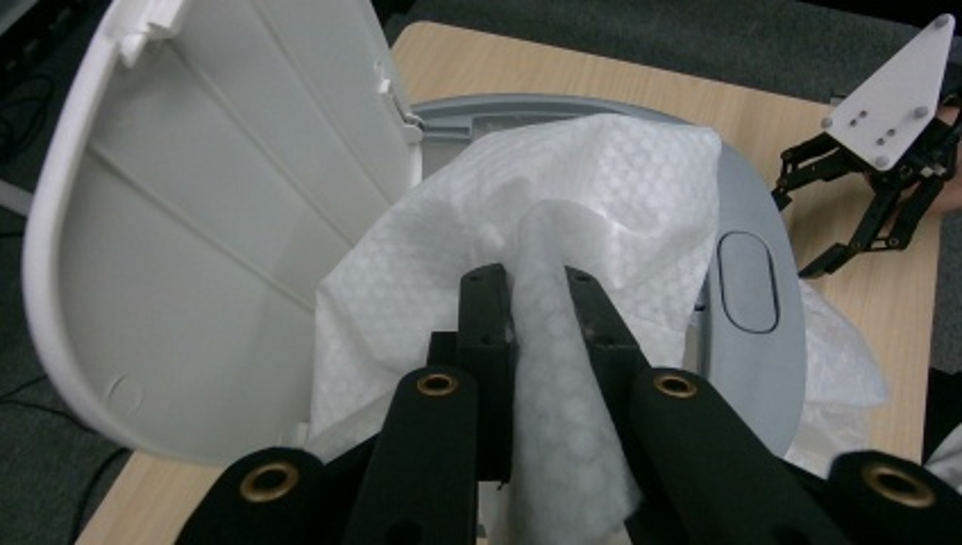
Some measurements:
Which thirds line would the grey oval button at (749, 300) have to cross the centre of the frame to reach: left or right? Left
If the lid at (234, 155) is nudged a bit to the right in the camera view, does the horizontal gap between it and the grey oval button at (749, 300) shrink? Yes
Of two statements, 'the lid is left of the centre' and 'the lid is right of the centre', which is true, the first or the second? The first
